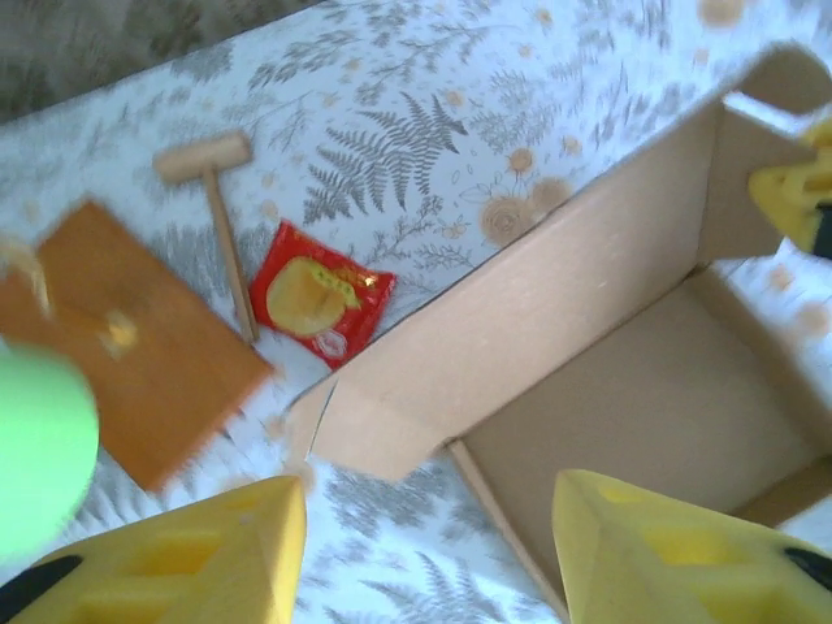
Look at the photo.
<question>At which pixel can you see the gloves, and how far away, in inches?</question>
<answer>Can't see any gloves.</answer>
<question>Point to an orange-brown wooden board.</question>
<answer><124, 352></answer>
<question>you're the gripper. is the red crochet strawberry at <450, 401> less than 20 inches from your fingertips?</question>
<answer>No red crochet strawberry visible.</answer>
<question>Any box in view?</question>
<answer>Yes.</answer>
